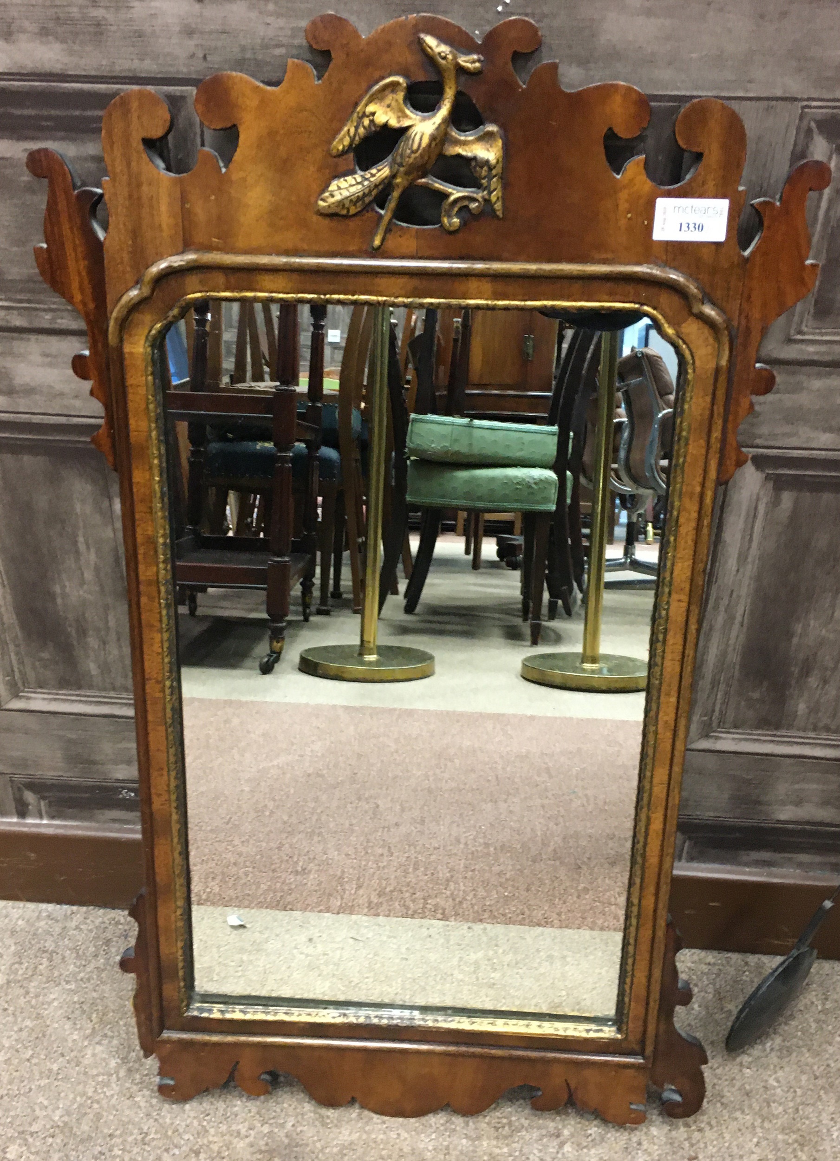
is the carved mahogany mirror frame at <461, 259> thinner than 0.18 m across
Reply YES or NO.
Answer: NO.
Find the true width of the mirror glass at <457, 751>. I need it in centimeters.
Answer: Looks like 41.7 cm.
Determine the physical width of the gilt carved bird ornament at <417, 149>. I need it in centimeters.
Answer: About 12.9 cm across.
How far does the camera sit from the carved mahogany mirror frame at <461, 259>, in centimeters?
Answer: 82.8 cm.
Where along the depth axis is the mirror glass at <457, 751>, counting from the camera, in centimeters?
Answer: The mirror glass at <457, 751> sits about 107.4 cm away.
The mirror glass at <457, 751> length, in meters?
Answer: 0.628 m, roughly.
